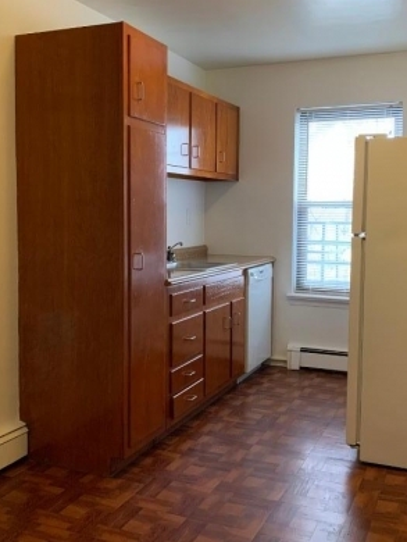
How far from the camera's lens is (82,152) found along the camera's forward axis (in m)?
2.85

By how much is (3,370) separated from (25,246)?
0.62 m

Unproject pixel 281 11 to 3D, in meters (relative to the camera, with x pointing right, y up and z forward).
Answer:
(0.45, 1.51, 3.55)

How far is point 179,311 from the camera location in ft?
11.3

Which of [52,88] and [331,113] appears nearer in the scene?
[52,88]

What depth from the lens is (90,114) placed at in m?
2.81

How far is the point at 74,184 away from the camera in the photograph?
2878 millimetres

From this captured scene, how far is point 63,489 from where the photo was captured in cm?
280

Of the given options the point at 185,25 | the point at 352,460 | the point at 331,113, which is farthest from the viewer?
the point at 331,113

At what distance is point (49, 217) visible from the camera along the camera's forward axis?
2.94m

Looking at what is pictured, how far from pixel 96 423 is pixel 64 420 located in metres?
0.18

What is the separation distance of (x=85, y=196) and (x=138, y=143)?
14.1 inches

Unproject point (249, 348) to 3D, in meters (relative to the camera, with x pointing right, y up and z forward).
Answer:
(0.34, -0.57, 4.54)

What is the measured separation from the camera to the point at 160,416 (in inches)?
129

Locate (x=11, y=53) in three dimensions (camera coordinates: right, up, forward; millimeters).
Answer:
(-930, 1054, 2922)

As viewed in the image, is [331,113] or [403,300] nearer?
[403,300]

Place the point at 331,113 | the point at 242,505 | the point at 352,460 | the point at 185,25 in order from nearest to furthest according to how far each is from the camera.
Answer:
the point at 242,505
the point at 352,460
the point at 185,25
the point at 331,113

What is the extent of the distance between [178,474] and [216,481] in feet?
0.63

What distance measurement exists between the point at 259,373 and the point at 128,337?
217cm

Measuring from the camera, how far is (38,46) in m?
2.88

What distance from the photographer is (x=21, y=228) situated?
3008 mm

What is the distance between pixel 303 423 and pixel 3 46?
2667mm

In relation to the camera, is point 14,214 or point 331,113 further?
point 331,113
